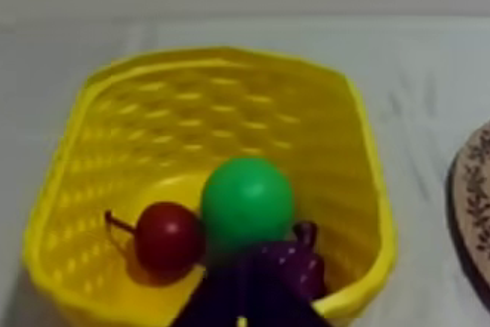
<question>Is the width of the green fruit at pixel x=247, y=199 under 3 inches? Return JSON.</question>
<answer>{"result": true}</answer>
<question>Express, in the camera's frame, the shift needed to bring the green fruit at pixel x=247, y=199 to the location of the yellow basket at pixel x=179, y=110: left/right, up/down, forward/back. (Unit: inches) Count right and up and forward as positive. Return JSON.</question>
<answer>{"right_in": -2.0, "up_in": 2.4, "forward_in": 2.4}</answer>
